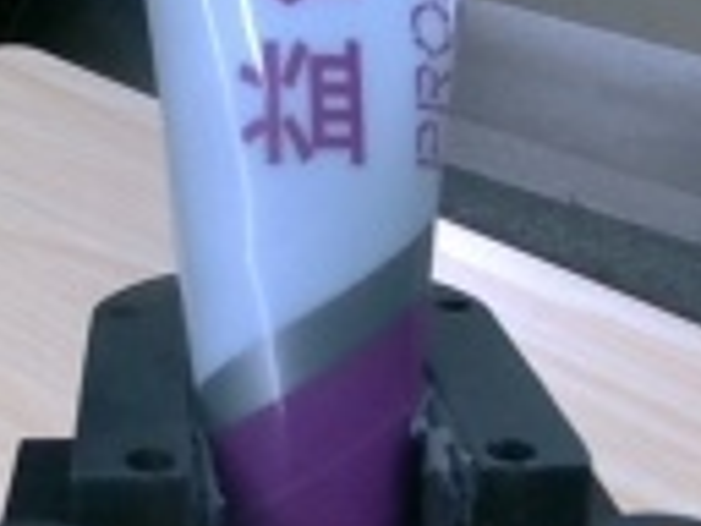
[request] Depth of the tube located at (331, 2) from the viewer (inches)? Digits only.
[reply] 3.1
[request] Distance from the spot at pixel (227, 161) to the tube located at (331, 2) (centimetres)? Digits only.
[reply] 1.2
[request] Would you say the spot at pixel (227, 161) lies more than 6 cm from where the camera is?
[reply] Yes
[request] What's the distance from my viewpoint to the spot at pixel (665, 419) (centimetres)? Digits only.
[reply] 40.1
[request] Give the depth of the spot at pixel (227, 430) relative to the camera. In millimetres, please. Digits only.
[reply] 84
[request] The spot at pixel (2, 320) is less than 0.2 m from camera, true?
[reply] No
